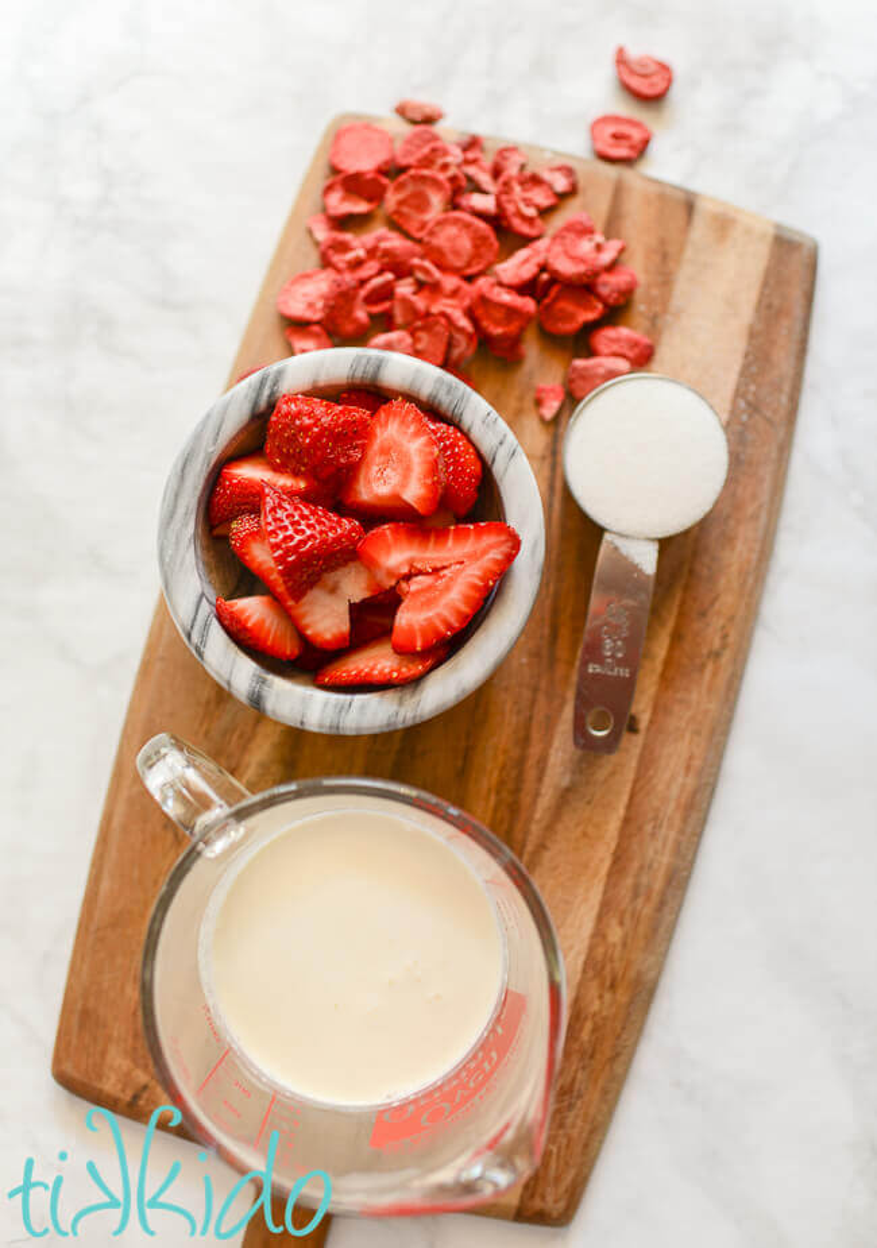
**Distance of the dried strawberry piece at (460, 243) from the lens?
Options: 47.9 inches | 21.9 inches | 10.0 inches**
21.9 inches

**From the camera, how far is the marble bowl?
Options: 20.0 inches | 36.1 inches | 65.3 inches | 11.1 inches**
20.0 inches

**Order the spot at pixel (337, 53) and the glass measuring cup by distance to the camera: which is closest?
Options: the spot at pixel (337, 53) | the glass measuring cup**
the glass measuring cup

**Work out how far the sliced fresh strawberry at (431, 548) is from the camera's viewpoint.
Options: 9.1 inches | 19.3 inches | 40.6 inches**
19.3 inches

**i need the depth for the wooden cutting board
Options: 21.4 inches | 10.1 inches**
21.4 inches

**Compute the depth of the spot at pixel (43, 1007) in camera coordinates.
Options: 22.9 inches | 35.5 inches**
22.9 inches

